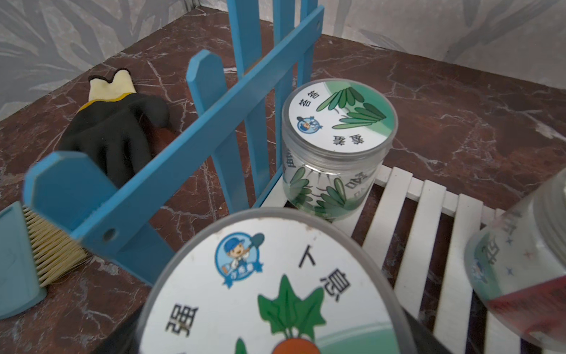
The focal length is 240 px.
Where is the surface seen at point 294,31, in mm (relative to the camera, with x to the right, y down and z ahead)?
(7, -95, 167)

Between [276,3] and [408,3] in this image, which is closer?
[276,3]

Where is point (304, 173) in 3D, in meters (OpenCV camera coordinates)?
(0.016, -0.002, 0.188)

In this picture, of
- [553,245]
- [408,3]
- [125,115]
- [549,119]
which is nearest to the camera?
[553,245]

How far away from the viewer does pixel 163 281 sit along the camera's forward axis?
0.08m

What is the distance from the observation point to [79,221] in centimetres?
8.5

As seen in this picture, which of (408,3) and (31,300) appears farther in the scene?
(408,3)

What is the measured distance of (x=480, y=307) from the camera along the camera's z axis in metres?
0.20

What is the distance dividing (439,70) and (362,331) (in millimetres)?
440

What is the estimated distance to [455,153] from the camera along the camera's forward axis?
0.981 ft

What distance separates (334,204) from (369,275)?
0.13 meters

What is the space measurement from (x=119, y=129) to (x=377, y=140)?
0.29m

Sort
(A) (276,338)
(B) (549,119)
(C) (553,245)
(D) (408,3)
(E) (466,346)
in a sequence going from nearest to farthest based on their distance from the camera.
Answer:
(A) (276,338) → (C) (553,245) → (E) (466,346) → (B) (549,119) → (D) (408,3)

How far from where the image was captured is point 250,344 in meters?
0.07

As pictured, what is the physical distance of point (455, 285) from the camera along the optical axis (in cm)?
19.7

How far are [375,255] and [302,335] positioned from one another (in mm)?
157

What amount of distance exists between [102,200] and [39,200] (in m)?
0.02

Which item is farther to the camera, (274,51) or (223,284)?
(274,51)

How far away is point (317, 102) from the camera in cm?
18.9

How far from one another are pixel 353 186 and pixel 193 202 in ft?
0.56

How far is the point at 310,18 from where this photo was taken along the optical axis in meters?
0.18

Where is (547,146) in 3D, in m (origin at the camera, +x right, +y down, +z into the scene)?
(0.311, -0.035, 0.305)

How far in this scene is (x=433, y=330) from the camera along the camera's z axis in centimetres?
18.3
